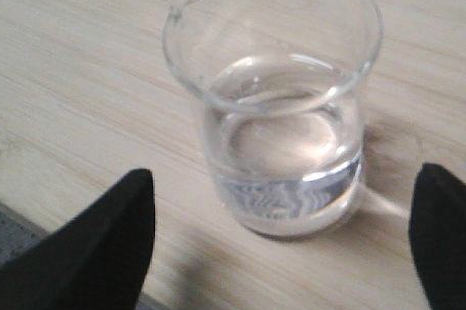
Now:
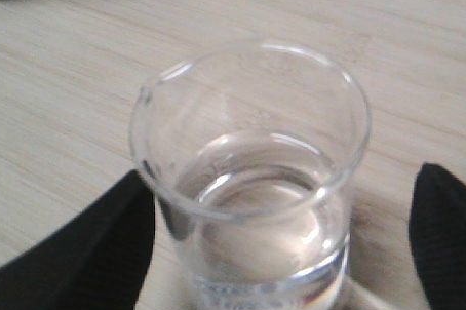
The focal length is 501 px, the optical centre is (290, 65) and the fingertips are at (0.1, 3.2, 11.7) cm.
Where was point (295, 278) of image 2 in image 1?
[311, 180]
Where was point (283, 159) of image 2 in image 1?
[301, 81]
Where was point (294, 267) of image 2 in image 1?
[312, 169]
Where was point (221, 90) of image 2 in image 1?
[244, 13]
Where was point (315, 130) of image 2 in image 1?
[330, 48]
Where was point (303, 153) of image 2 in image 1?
[319, 74]
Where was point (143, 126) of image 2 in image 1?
[174, 43]
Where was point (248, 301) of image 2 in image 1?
[272, 197]
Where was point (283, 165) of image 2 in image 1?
[301, 86]
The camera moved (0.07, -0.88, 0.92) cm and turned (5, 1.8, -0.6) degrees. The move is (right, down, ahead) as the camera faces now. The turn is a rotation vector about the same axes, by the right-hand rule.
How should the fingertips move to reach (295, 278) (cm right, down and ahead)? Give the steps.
Match in image 1: (311, 180)
Lens distortion: small
Without the rotation = (311, 180) rotated by (-5, -1.8, 0.6) degrees = (294, 227)
Disparity in y = 227 - 278 = -51 px
Pixels from centre = 227 - 65 = 162 px
Depth = (focal length · move down - pixels from centre · move ahead) / disparity = (501 · (-0.88) - 162 · 0.92) / (-51) = (-440.88 - 149.04) / (-51) = -589.92 / (-51) = 11.6 cm
Right of the camera = (x - centre x) · depth / focal length = (295 - 290) · 11.6 / 501 = 0.1 cm
Down from the camera = (y - centre y) · depth / focal length = (278 - 65) · 11.6 / 501 = 4.9 cm
From the fingertips = (right, down, depth) - fingertips = (0.1, 4.9, 11.6) - (0.1, 3.2, 11.7) = (0.0, 1.7, -0.1) cm
Between the fingers? maybe
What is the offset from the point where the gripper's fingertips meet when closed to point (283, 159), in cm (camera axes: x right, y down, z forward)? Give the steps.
Match in image 1: (301, 81)
Lens distortion: small
Without the rotation = (301, 81) rotated by (-5, -1.8, 0.6) degrees = (285, 125)
Disparity in y = 125 - 159 = -34 px
Pixels from centre = 125 - 65 = 60 px
Depth = (focal length · move down - pixels from centre · move ahead) / disparity = (501 · (-0.88) - 60 · 0.92) / (-34) = (-440.88 - 55.2) / (-34) = -496.08 / (-34) = 14.6 cm
Right of the camera = (x - centre x) · depth / focal length = (283 - 290) · 14.6 / 501 = -0.2 cm
Down from the camera = (y - centre y) · depth / focal length = (159 - 65) · 14.6 / 501 = 2.7 cm
From the fingertips = (right, down, depth) - fingertips = (-0.2, 2.7, 14.6) - (0.1, 3.2, 11.7) = (-0.3, -0.5, 2.9) cm
Between the fingers? no
